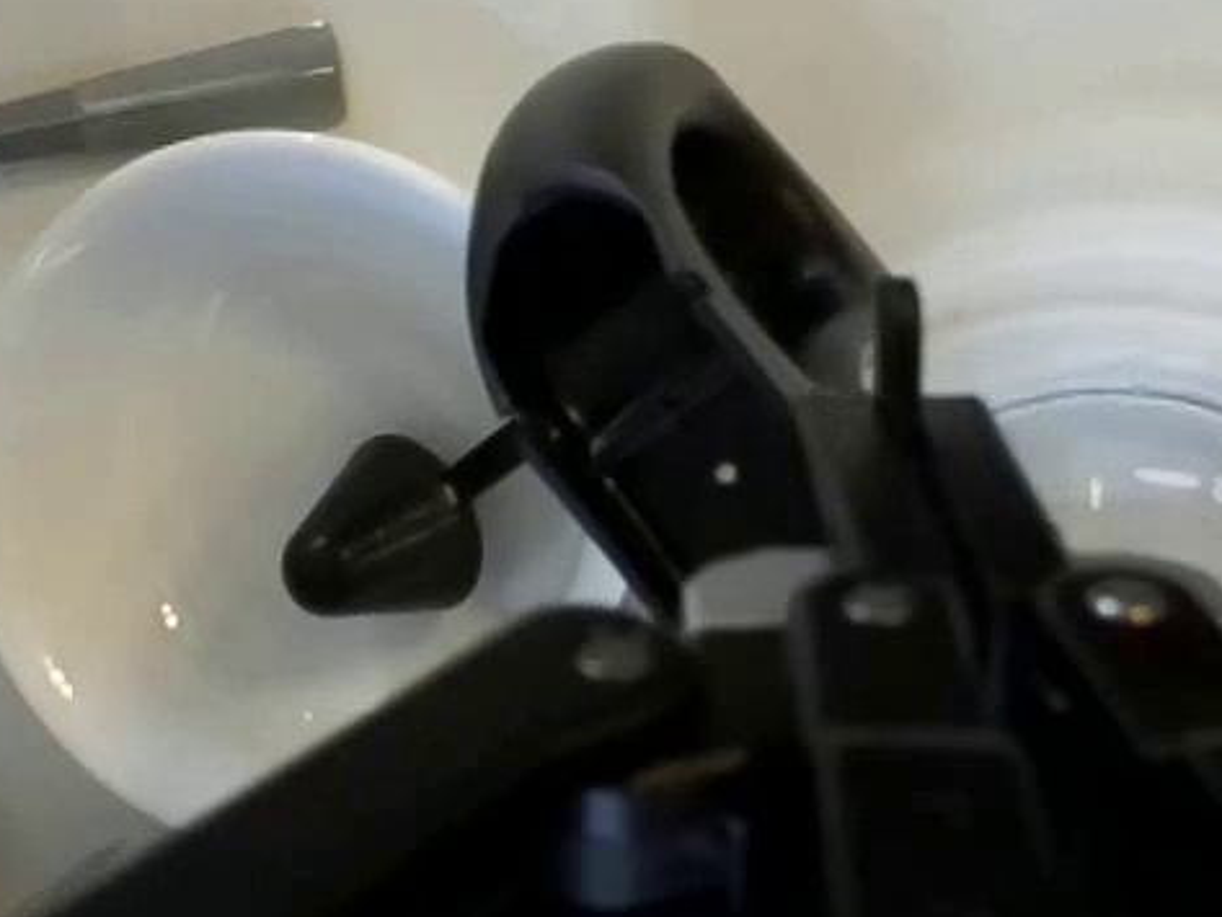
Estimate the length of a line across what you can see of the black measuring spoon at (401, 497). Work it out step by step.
Actual size ≈ 3.3 cm
Edge pixels: (396, 434), (411, 611)
Size in the image = √((411 − 396)² + (611 − 434)²) = 178 px
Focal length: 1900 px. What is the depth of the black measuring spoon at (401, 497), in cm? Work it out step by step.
Distance from the camera = focal length × actual size ÷ size in the image = 1900 × 3.3 ÷ 178 = 35.2 cm
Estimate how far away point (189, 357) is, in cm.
36.5
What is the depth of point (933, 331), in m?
0.332
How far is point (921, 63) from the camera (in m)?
0.329
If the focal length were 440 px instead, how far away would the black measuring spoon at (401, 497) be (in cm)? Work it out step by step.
Distance from the camera = focal length × actual size ÷ size in the image = 440 × 3.3 ÷ 178 = 8.2 cm
